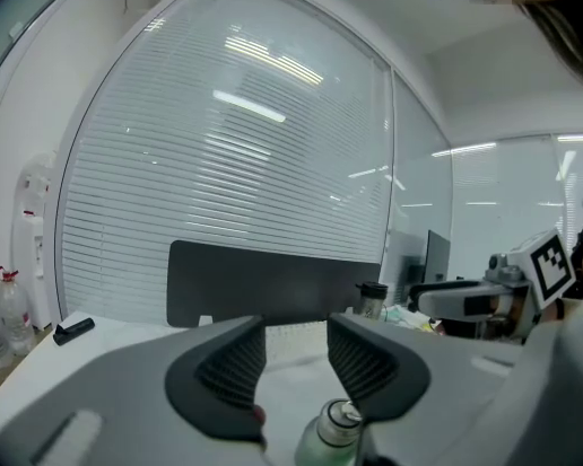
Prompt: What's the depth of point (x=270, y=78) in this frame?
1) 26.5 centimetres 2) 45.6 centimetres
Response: 2)

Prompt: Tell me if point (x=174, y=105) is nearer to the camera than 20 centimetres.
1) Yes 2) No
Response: 2)

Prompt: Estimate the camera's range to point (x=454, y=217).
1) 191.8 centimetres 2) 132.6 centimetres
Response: 2)

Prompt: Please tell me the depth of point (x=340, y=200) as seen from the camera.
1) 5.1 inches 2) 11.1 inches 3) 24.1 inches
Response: 3)

